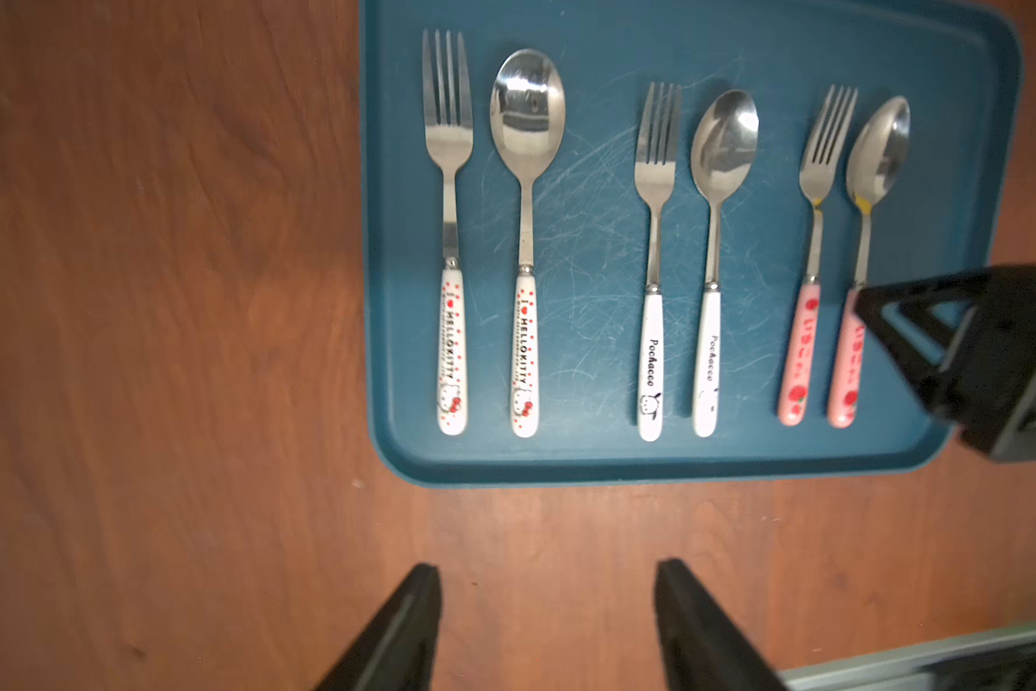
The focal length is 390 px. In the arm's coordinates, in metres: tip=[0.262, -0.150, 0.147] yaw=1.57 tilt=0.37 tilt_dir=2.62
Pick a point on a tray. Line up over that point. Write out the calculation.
Tray: pixel (931, 50)
Where the gripper would land: (513, 408)
Error right in the image ≈ 0.251 m
Error up in the image ≈ 0.189 m
Image right, in the arm's axes = (cos(yaw), sin(yaw)) = (cos(1.57), sin(1.57)) = (0.001, 1.000)
Image up, in the arm's axes = (-sin(yaw), cos(yaw)) = (-1.000, 0.001)
Move = error right × image right + error up × image up = 0.251 × (0.001, 1.000) + 0.189 × (-1.000, 0.001) = (-0.189, 0.251) m
New position = tip + move = (0.262, -0.150) + (-0.189, 0.251) = (0.073, 0.101) m
Distance to move = √((-0.189)² + 0.251²) = 0.314 m
Lined up before moving (within 0.02 m)? 0.314 ≥ 0.02, so no
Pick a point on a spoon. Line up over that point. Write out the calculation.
Spoon: pixel (527, 98)
Where the gripper would land: (513, 408)
Error right in the image ≈ 0.008 m
Error up in the image ≈ 0.142 m
Image right, in the arm's axes = (cos(yaw), sin(yaw)) = (cos(1.57), sin(1.57)) = (0.001, 1.000)
Image up, in the arm's axes = (-sin(yaw), cos(yaw)) = (-1.000, 0.001)
Move = error right × image right + error up × image up = 0.008 × (0.001, 1.000) + 0.142 × (-1.000, 0.001) = (-0.142, 0.008) m
New position = tip + move = (0.262, -0.150) + (-0.142, 0.008) = (0.120, -0.142) m
Distance to move = √((-0.142)² + 0.008²) = 0.142 m
Lined up before moving (within 0.02 m)? 0.142 ≥ 0.02, so no
